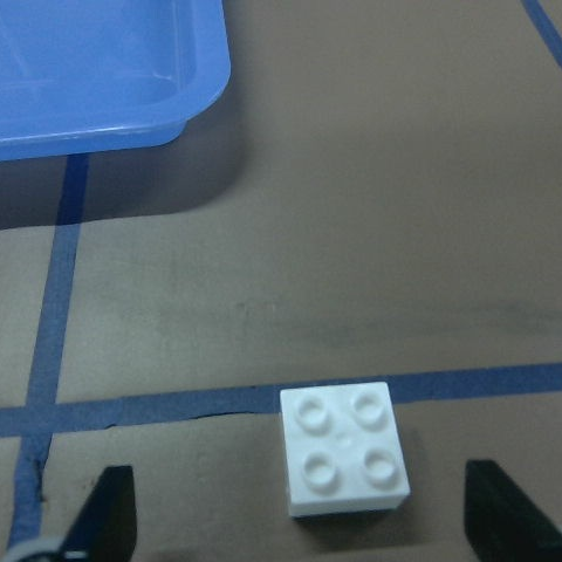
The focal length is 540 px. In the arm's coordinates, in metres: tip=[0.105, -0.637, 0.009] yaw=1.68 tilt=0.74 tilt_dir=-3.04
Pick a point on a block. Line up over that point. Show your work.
Block: pixel (343, 453)
Going straight down, the gripper lands at: (296, 477)
Error right in the image ≈ 0.013 m
Error up in the image ≈ 0.003 m
Image right, in the arm's axes = (cos(yaw), sin(yaw)) = (cos(1.68), sin(1.68)) = (-0.109, 0.994)
Image up, in the arm's axes = (-sin(yaw), cos(yaw)) = (-0.994, -0.109)
Move = error right × image right + error up × image up = 0.013 × (-0.109, 0.994) + 0.003 × (-0.994, -0.109) = (-0.004, 0.013) m
New position = tip + move = (0.105, -0.637) + (-0.004, 0.013) = (0.101, -0.624) m
Distance to move = √((-0.004)² + 0.013²) = 0.014 m
Lined up to begin with (within 0.02 m)? 0.014 < 0.02, so yes
